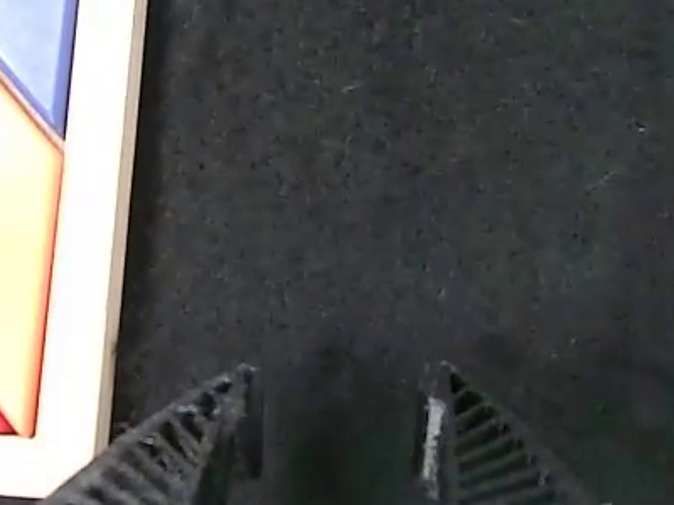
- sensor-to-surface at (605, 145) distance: 15.5cm
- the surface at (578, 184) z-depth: 15.4cm
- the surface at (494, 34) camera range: 15.8cm
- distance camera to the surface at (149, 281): 15.0cm
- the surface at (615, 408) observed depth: 15.0cm
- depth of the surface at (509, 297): 15.1cm
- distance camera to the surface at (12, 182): 14.6cm
